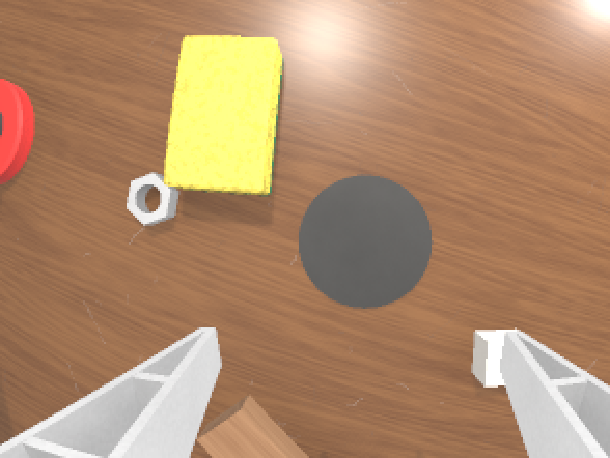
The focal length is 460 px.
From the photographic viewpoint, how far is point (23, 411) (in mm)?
340

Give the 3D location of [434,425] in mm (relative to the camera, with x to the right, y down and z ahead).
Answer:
(92, 150, 311)

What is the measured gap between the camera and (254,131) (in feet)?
0.91

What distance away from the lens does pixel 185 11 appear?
32.1 cm

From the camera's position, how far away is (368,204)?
0.31 meters

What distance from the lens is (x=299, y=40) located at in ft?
1.03

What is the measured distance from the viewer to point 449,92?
306mm

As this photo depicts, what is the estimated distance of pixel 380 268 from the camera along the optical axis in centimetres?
30.8

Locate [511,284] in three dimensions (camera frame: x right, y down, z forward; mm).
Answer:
(147, 43, 305)

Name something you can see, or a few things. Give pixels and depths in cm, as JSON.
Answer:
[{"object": "sponge", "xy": [225, 115], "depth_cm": 27.8}, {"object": "coaster", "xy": [366, 241], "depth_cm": 30.9}, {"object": "cube", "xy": [488, 357], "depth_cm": 27.6}, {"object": "nut", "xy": [142, 193], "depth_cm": 31.8}]

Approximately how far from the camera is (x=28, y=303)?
0.34 metres
